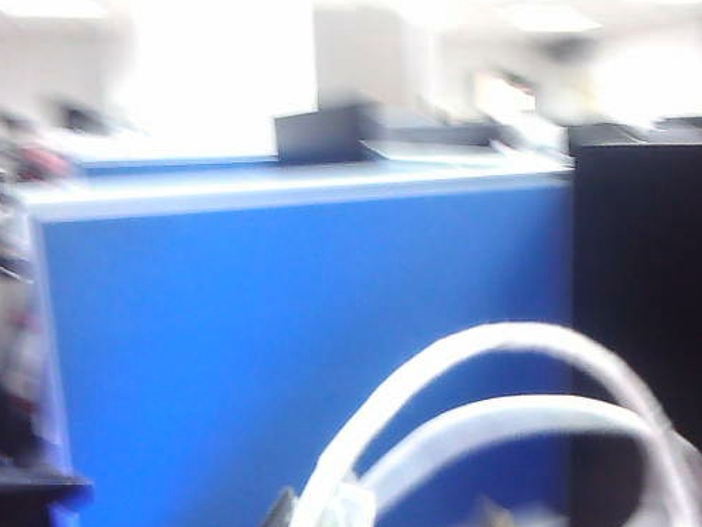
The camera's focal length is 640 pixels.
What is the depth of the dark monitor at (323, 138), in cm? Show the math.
True size ≈ 8.9 cm
Edge pixels: (320, 110), (326, 161)
Size in pixels = √((326 - 320)² + (161 - 110)²) = 51 px
Depth = focal length · true size / size in pixels = 640 · 8.9 / 51 = 111.7 cm
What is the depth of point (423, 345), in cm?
76.8
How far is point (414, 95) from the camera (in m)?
3.250
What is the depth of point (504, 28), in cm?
632.3
